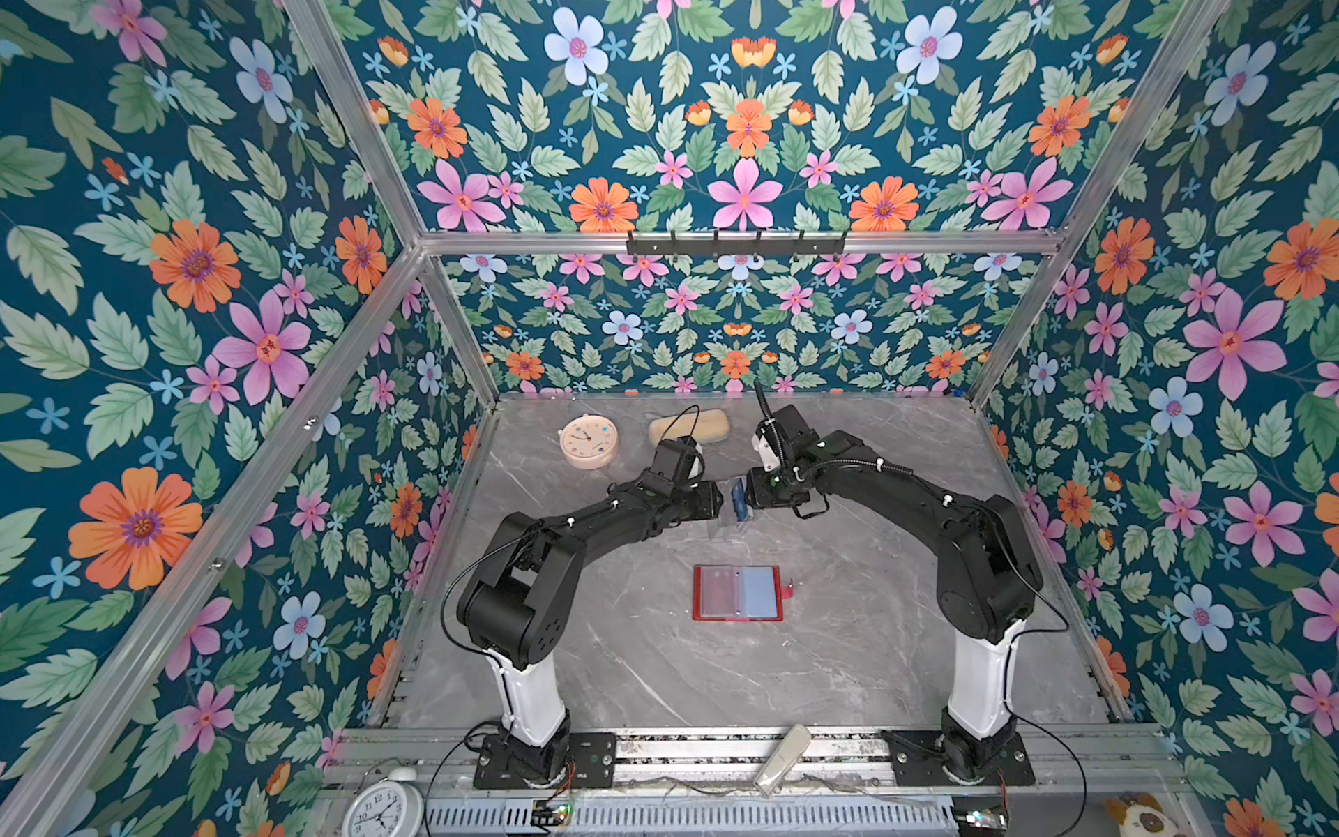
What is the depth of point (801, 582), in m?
0.938
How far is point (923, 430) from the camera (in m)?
1.169
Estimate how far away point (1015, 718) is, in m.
0.655
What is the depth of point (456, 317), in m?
1.069
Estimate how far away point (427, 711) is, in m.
0.812
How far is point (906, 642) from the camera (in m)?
0.869
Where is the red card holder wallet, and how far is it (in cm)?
(722, 593), 91.6 cm
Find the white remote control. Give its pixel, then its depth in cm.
(784, 759), 72.1 cm
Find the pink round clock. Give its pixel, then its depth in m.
(588, 441), 1.114 m
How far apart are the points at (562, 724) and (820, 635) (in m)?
0.440
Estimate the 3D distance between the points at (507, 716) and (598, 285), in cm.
77.8
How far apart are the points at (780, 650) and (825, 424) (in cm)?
52.1
